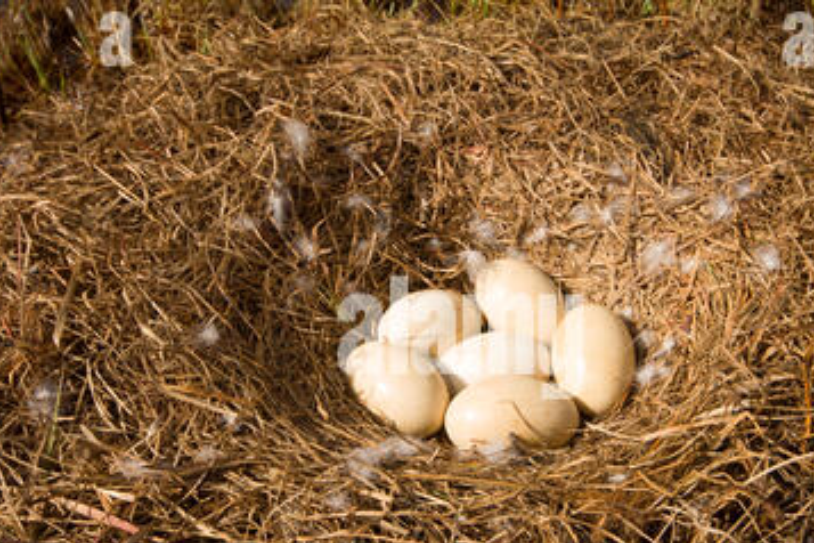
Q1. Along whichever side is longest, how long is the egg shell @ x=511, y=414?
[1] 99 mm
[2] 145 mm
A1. 1

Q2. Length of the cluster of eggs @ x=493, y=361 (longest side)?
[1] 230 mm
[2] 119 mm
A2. 1

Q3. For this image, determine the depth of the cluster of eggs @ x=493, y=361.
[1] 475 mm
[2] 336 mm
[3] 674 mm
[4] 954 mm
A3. 4

